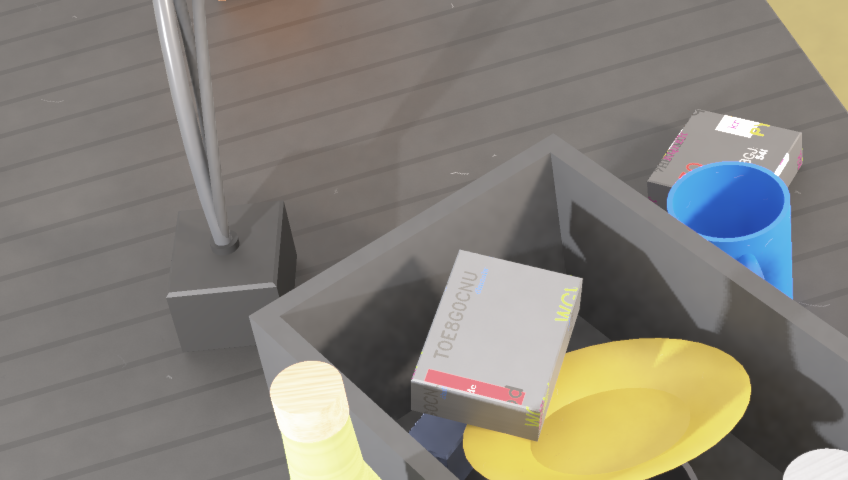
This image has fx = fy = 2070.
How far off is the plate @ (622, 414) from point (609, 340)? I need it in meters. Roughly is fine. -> 0.15 meters.
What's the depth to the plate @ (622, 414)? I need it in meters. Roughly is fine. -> 1.02 meters.
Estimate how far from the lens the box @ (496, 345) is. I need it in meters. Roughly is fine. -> 1.02 meters.
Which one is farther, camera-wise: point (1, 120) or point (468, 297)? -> Point (1, 120).
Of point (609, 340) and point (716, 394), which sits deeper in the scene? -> Point (609, 340).
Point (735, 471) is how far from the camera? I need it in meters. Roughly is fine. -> 1.08 meters.
